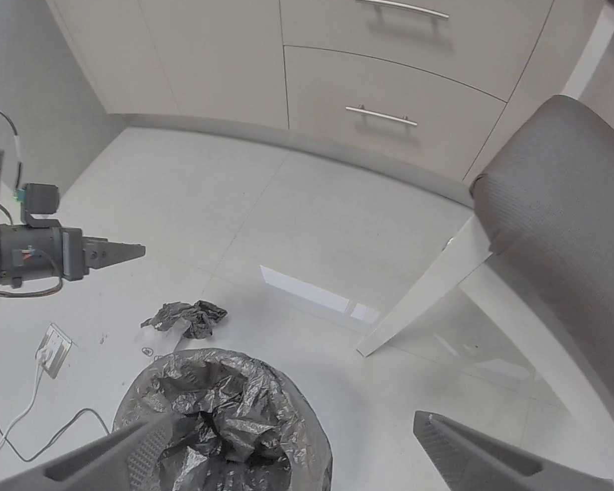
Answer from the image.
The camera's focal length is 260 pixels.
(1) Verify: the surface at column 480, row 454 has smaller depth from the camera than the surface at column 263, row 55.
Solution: Yes
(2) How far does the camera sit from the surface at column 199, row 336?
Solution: About 0.461 m
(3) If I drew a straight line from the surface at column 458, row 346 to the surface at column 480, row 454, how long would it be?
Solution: About 0.547 m
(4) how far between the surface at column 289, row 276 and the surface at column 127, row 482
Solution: About 0.529 m
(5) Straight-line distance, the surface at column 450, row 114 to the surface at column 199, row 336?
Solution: About 0.674 m
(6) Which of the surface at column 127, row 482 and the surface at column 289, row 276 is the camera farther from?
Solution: The surface at column 289, row 276
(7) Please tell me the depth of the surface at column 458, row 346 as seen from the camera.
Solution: About 0.488 m
